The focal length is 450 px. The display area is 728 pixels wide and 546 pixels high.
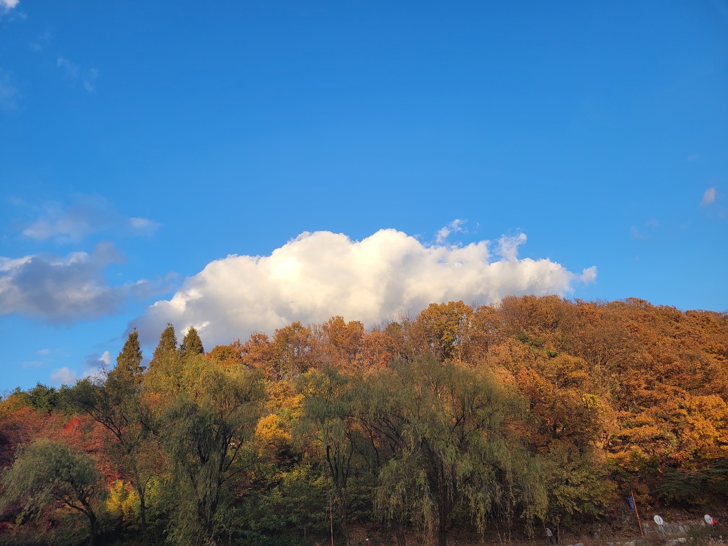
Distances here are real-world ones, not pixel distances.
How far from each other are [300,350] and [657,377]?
115ft

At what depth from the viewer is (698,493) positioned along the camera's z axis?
2953 cm

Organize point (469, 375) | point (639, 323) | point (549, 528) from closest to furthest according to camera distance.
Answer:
point (469, 375), point (549, 528), point (639, 323)

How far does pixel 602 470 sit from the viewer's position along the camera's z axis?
27781 mm

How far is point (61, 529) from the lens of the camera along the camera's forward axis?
1152 inches

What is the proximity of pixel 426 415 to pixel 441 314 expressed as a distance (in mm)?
27453

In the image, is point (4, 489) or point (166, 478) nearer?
point (166, 478)

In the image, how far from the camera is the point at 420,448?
22.5 metres

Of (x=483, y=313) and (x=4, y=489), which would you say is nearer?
(x=4, y=489)

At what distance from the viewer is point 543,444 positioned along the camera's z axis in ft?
101

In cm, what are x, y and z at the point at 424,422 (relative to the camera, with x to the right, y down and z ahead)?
(300, 748, 2239)

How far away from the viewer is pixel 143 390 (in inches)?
1347

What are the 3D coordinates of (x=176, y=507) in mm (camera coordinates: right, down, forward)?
(-11476, 14324, 27375)

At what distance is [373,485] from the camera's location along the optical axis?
1020 inches

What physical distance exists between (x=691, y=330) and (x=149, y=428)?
1999 inches

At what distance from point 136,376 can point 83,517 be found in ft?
97.5

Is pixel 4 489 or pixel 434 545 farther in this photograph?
pixel 4 489

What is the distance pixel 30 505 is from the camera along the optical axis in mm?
24828

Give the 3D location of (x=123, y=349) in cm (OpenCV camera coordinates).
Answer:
(-3246, 1033, 6056)

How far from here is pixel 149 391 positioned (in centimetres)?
3756

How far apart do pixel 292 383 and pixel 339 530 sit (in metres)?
11.3

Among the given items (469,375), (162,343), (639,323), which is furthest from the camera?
(162,343)

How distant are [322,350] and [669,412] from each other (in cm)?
3296
